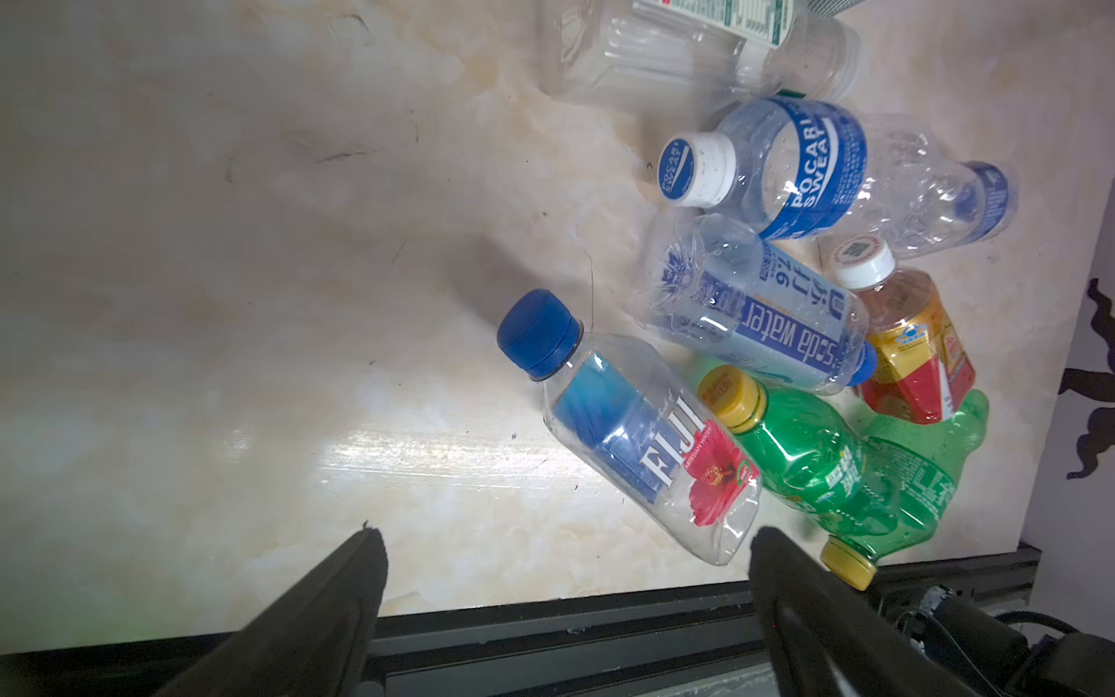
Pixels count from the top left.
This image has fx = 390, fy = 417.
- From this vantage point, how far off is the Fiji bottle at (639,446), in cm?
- Roughly 16.0 cm.
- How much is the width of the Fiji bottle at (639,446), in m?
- Roughly 0.050 m.
